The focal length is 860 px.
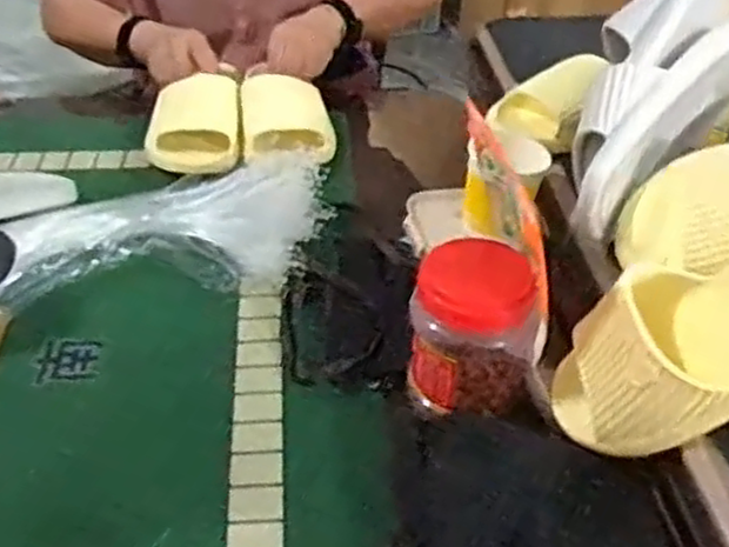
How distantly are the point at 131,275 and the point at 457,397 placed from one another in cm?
33.5

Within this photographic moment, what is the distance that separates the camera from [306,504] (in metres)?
0.62

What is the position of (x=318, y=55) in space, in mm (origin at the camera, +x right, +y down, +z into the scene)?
(-57, -270, 1053)

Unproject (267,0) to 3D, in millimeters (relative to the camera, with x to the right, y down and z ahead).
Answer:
(-133, -376, 1170)

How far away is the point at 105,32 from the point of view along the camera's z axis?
1.18 metres

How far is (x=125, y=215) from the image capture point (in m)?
0.84

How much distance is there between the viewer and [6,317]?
757mm

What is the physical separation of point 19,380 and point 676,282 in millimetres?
514

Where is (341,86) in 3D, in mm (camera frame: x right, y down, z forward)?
(-30, -243, 1106)

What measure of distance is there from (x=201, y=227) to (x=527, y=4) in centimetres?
175.8

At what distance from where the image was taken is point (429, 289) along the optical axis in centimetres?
63.6

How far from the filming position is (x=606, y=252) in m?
0.68

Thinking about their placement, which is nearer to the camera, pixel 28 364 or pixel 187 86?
pixel 28 364

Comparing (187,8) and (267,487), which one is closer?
(267,487)

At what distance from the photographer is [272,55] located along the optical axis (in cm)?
101.3

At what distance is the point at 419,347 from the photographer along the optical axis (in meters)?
0.65

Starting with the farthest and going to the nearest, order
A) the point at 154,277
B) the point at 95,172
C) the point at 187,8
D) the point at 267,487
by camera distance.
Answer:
the point at 187,8
the point at 95,172
the point at 154,277
the point at 267,487

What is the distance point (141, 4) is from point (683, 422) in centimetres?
95.1

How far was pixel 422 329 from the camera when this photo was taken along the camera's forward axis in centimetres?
64.9

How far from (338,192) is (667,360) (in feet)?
1.38

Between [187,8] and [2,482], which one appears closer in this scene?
[2,482]

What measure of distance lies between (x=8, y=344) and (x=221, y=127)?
34.8 cm

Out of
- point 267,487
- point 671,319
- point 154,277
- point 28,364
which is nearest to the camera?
point 671,319
